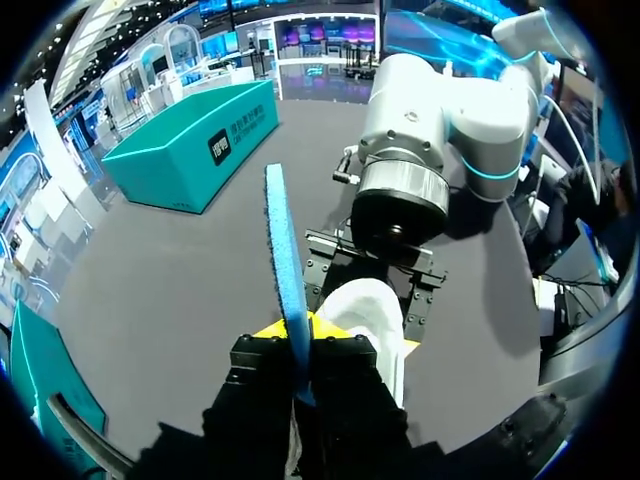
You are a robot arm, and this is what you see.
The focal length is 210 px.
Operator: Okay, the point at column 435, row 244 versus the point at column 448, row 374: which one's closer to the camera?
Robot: the point at column 448, row 374
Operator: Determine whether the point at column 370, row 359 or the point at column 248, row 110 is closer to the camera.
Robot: the point at column 370, row 359
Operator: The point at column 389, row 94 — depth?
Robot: 17.8 cm
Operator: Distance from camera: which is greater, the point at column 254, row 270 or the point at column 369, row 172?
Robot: the point at column 254, row 270
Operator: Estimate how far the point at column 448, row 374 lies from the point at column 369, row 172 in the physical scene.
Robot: 23.2 cm
